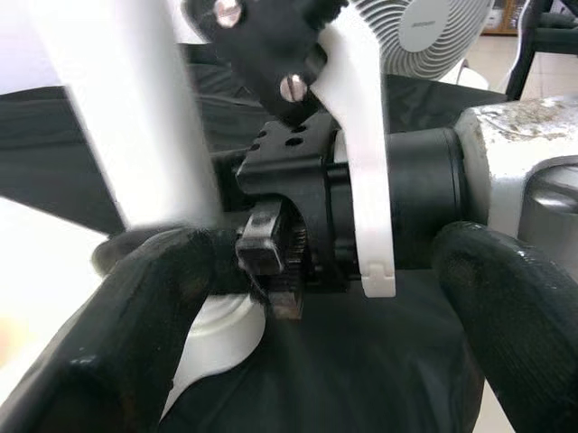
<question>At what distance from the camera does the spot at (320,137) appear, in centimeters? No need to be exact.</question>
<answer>11 centimetres</answer>
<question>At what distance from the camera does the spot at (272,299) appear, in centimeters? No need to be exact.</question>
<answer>11 centimetres</answer>
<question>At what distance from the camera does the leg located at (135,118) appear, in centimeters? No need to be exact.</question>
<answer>10 centimetres</answer>
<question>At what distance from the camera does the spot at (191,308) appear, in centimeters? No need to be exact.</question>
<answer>8 centimetres</answer>
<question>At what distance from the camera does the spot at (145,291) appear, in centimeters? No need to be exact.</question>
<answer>7 centimetres</answer>
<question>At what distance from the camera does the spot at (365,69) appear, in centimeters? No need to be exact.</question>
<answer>8 centimetres</answer>
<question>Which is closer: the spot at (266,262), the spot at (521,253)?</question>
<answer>the spot at (521,253)</answer>
